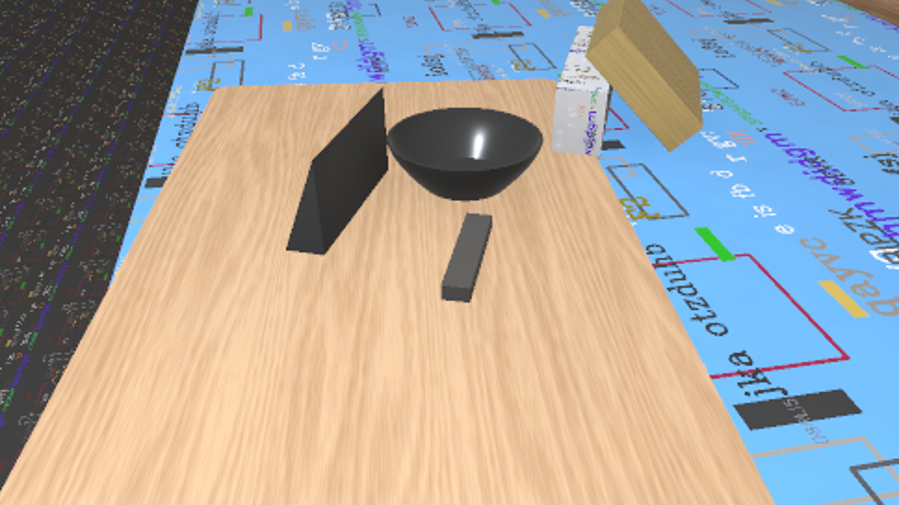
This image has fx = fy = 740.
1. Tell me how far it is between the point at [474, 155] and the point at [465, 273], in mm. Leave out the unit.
139
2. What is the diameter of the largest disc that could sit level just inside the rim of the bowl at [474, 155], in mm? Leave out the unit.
86
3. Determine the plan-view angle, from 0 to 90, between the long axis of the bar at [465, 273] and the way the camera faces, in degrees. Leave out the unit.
11
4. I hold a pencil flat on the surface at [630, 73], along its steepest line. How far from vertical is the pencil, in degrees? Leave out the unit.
0
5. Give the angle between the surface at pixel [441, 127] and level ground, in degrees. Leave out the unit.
58
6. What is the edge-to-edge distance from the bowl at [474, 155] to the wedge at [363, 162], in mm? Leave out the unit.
4
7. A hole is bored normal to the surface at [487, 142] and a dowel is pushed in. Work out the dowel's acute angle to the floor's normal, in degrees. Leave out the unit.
51
